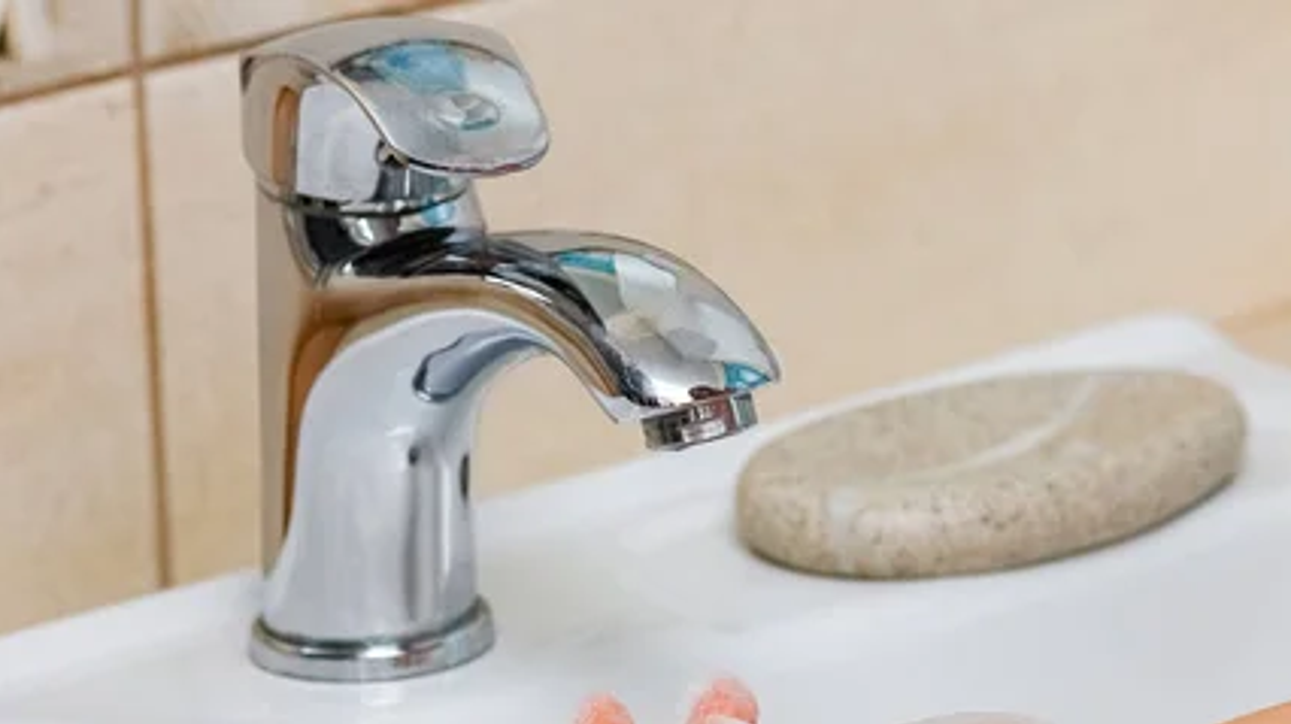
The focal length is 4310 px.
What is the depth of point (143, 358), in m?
1.032
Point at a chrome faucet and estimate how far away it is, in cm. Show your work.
Pixel: (428, 334)
Edges: (410, 674), (447, 25)
Span in pixels = √((447 − 410)² + (674 − 25)²) = 650 px
Physical span ≈ 14.5 cm
Depth = focal length × physical span / span in pixels = 4310 × 14.5 / 650 = 96.1 cm
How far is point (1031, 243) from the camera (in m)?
1.209
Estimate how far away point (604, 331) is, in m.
0.923
